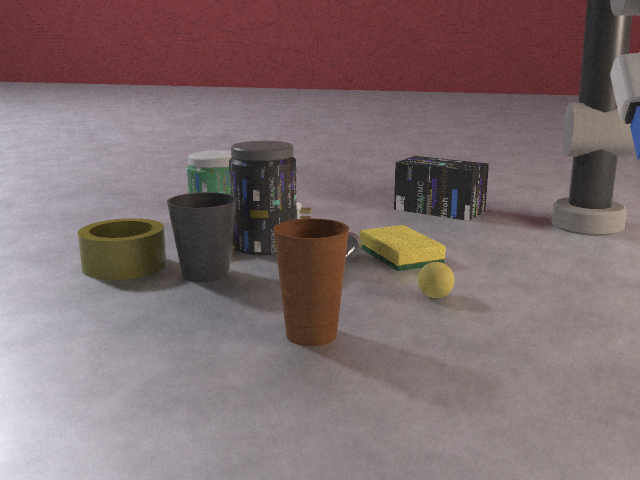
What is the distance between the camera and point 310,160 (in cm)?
155.9

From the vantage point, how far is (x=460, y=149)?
170.5 cm

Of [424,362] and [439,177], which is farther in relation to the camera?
[439,177]

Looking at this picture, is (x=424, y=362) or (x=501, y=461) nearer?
(x=501, y=461)

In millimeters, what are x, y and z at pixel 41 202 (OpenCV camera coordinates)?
(-482, -65, 1172)

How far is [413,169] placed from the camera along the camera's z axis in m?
1.082

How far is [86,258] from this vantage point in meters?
0.806

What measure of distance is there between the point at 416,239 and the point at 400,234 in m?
0.029

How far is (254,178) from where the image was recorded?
855 millimetres

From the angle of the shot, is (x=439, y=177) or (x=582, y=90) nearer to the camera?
(x=582, y=90)

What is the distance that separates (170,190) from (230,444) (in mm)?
844

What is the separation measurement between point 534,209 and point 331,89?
2.563 m

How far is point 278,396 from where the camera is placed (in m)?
0.543

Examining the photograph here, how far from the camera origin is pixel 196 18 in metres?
3.679

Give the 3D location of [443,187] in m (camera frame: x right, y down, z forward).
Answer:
(0.193, -0.082, 1.061)

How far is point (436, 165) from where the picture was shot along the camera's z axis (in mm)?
1067

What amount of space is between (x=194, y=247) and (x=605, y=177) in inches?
23.33

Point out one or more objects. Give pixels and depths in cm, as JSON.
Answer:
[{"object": "box", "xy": [441, 187], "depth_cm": 106.3}, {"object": "cup", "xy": [311, 277], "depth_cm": 60.3}]
